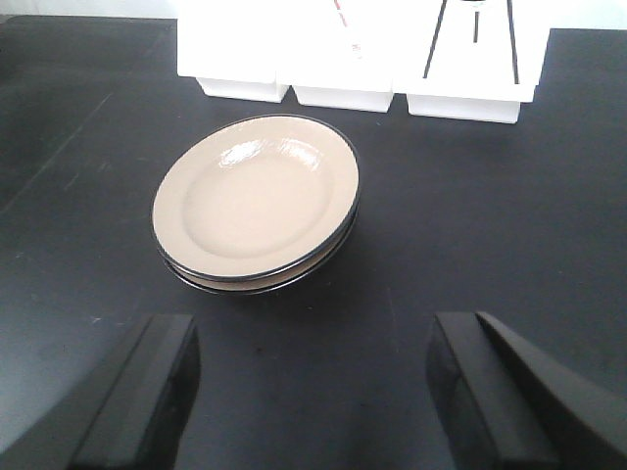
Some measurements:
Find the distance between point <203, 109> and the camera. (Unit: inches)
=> Point <203, 109> sits about 28.6 inches away.
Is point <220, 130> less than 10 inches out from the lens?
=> no
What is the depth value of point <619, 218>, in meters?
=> Close to 0.480 meters.
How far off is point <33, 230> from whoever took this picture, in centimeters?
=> The camera is 62.7 centimeters from point <33, 230>.
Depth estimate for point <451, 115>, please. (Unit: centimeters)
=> Depth: 60.1 centimeters.
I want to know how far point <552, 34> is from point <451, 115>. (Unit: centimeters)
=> Estimated: 22.4 centimeters.
